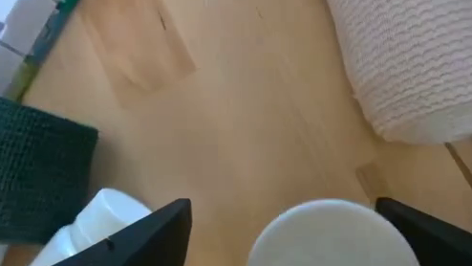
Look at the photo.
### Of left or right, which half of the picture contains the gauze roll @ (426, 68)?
right

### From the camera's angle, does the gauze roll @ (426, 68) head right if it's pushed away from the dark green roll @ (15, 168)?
yes

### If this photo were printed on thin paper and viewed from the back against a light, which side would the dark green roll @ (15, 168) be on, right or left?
right

